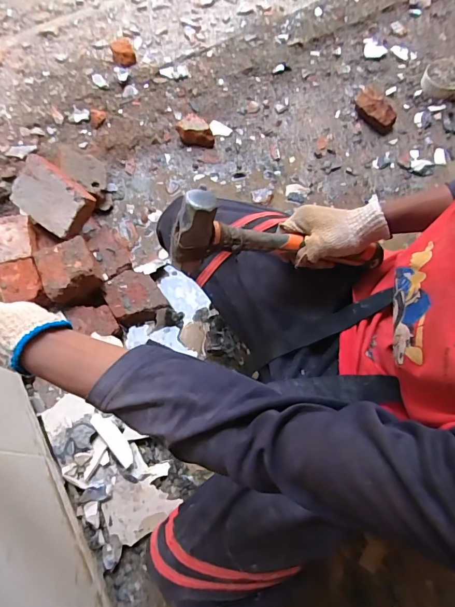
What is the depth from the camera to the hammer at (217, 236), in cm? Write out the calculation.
Edges: (169, 255), (380, 245)
Real size across the view ≈ 26.5 cm
Apparent size = √((380 - 169)² + (255 - 245)²) = 211 px
Focal length ≈ 390 px
Depth = focal length × real size / apparent size = 390 × 26.5 / 211 = 49.0 cm
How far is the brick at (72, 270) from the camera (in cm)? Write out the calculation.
Edges: (59, 243), (80, 303)
Real size across the view ≈ 13.0 cm
Apparent size = √((80 - 59)² + (303 - 243)²) = 64 px
Depth = focal length × real size / apparent size = 390 × 13.0 / 64 = 79.2 cm
